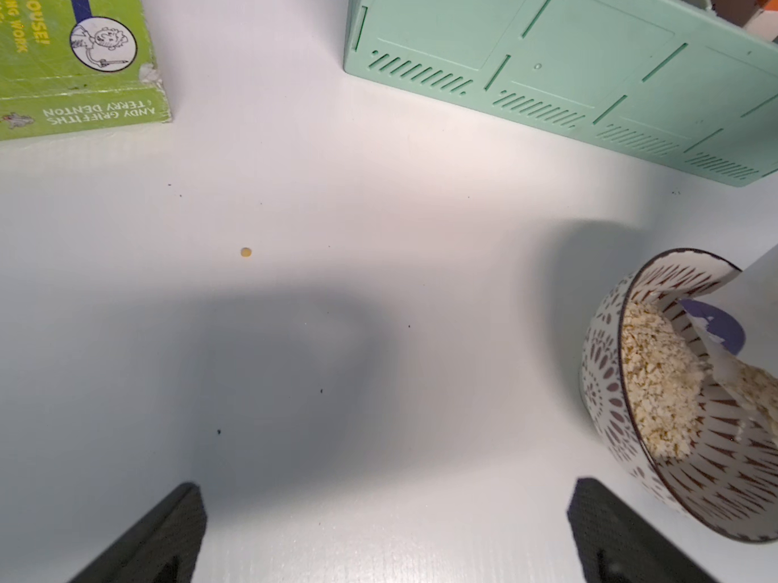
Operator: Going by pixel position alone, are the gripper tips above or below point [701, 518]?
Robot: Above.
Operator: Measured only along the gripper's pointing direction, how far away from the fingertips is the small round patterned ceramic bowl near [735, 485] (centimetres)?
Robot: Around 5.0 cm.
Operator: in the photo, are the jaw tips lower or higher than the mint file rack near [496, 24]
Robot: Lower.
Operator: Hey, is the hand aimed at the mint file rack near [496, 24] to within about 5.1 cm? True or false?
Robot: False.
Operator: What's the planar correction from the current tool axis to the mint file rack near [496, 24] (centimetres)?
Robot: Right: 5.3 cm; up: 10.4 cm.
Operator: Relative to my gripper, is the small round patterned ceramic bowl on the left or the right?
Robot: Right.
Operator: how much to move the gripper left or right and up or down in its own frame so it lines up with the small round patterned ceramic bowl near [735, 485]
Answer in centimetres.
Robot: Right: 15.7 cm; down: 7.0 cm.
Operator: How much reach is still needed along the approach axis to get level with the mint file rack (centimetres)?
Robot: Around 15.3 cm.
